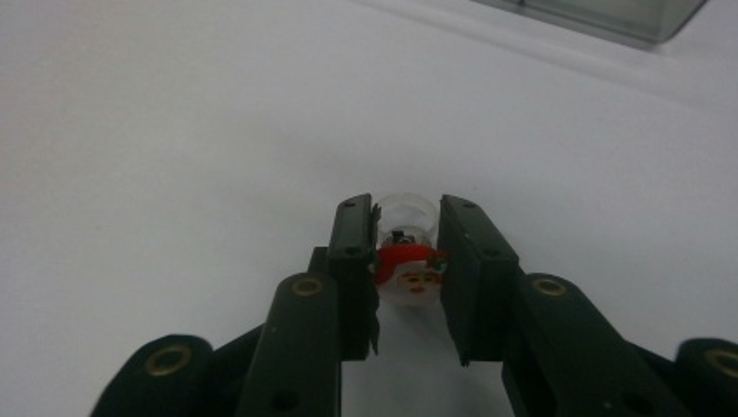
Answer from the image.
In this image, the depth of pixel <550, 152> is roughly 0.15 metres.
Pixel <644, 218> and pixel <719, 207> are 0.03 metres apart.
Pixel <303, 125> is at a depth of 0.15 metres.
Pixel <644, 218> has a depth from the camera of 0.13 metres.
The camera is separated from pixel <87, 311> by 0.12 metres.
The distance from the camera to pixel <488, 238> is 0.08 metres.
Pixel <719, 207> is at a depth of 0.14 metres.
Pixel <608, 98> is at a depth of 0.16 metres.
